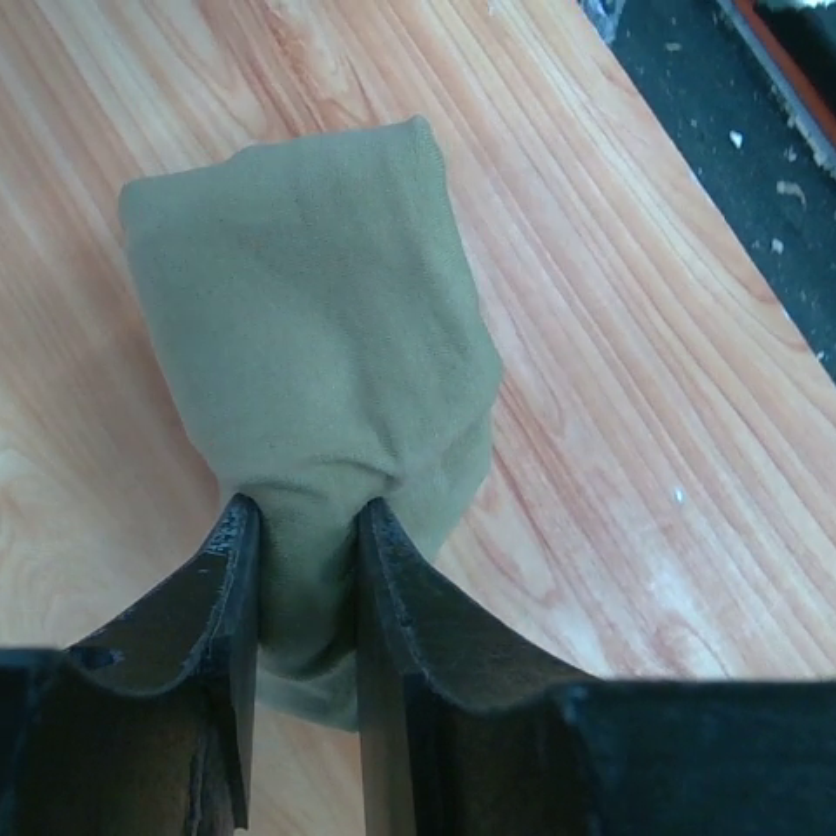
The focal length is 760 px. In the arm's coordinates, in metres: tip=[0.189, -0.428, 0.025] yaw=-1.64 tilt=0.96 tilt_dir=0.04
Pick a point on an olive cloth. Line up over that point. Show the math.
Olive cloth: at (324, 349)
Spot straight below the gripper: (312, 513)
Gap right in the image ≈ 0.006 m
Gap up in the image ≈ 0.028 m
Image right, in the arm's axes = (cos(yaw), sin(yaw)) = (cos(-1.64), sin(-1.64)) = (-0.069, -0.998)
Image up, in the arm's axes = (-sin(yaw), cos(yaw)) = (0.998, -0.069)
Move = gap right · image right + gap up · image up = 0.006 · (-0.069, -0.998) + 0.028 · (0.998, -0.069) = (0.028, -0.008) m
Goal = tip + move = (0.189, -0.428) + (0.028, -0.008) = (0.217, -0.436) m
Distance to move = √(0.028² + (-0.008)²) = 0.029 m
Already lined up (within 0.02 m)? 0.029 ≥ 0.02, so no
